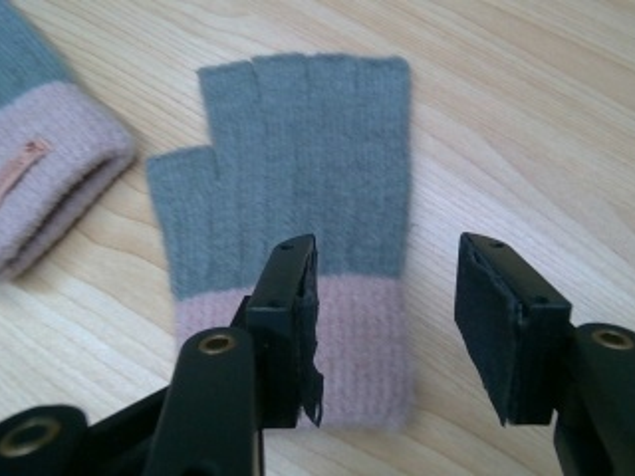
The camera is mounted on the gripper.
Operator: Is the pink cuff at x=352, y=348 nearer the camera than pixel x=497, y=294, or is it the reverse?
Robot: Depth-wise, of the pink cuff at x=352, y=348 and pixel x=497, y=294, the nearer is pixel x=497, y=294.
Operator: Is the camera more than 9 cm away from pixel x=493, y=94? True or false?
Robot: True.
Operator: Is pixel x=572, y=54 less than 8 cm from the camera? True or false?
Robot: False.
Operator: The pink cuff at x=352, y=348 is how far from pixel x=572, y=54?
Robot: The 3D distance between pixel x=572, y=54 and the pink cuff at x=352, y=348 comes to 16.5 cm.
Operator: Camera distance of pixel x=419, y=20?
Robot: Measured from the camera, pixel x=419, y=20 is 20.2 cm away.
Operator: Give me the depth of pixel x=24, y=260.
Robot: From the lens, pixel x=24, y=260 is about 17.7 cm away.
